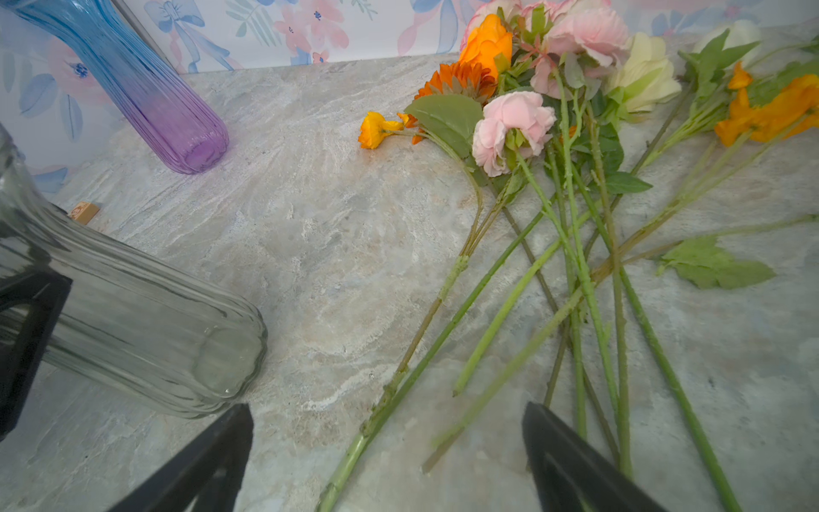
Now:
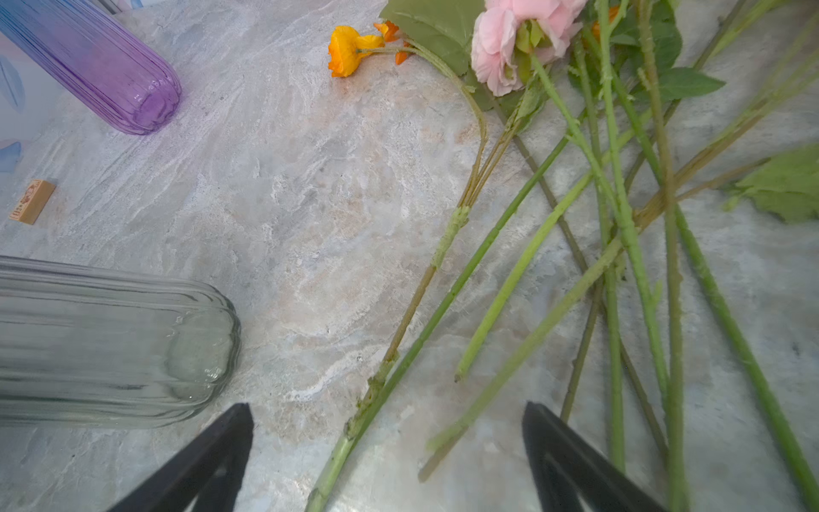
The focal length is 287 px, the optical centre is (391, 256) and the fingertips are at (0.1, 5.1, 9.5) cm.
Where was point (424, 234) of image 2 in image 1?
[430, 276]
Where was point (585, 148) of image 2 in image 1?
[555, 221]
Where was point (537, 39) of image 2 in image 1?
[520, 142]
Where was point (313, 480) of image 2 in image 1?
[324, 481]
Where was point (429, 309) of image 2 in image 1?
[432, 336]
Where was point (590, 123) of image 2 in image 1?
[559, 204]
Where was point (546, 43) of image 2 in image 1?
[527, 145]
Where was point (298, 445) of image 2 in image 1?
[312, 450]
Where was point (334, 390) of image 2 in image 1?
[347, 402]
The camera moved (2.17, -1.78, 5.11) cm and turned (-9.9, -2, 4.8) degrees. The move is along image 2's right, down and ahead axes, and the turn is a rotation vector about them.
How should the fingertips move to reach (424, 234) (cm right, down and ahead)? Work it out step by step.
Match in image 1: (430, 276)
Lens distortion: small
With the camera's turn undone = (430, 276) rotated by (9.9, 2, -4.8) degrees = (440, 222)
Parallax in x = 440 - 424 = 16 px
Pixels from centre = 440 - 391 = 49 px
Depth = (focal length * move right - pixels from centre * move ahead) / parallax = (287 * 2.17 - 49 * 5.11) / 16 = (622.79 - 250.39) / 16 = 372.4 / 16 = 23.3 cm
Right of the camera: about 2.7 cm
Down from the camera: about -1.6 cm
From the fingertips = (right, down, depth) - fingertips = (2.7, -1.6, 23.3) - (0.1, 5.1, 9.5) = (2.6, -6.7, 13.8) cm
Between the fingers? no
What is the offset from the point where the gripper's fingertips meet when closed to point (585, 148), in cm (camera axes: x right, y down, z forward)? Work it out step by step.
Match in image 1: (555, 221)
Lens distortion: small
With the camera's turn undone = (555, 221) rotated by (9.9, 2, -4.8) degrees = (570, 153)
Parallax in x = 570 - 585 = -15 px
Pixels from centre = 570 - 391 = 179 px
Depth = (focal length * move right - pixels from centre * move ahead) / parallax = (287 * 2.17 - 179 * 5.11) / (-15) = (622.79 - 914.69) / (-15) = -291.9 / (-15) = 19.5 cm
Right of the camera: about 13.2 cm
Down from the camera: about -6.9 cm
From the fingertips = (right, down, depth) - fingertips = (13.2, -6.9, 19.5) - (0.1, 5.1, 9.5) = (13.1, -12.0, 10.0) cm
Between the fingers? no
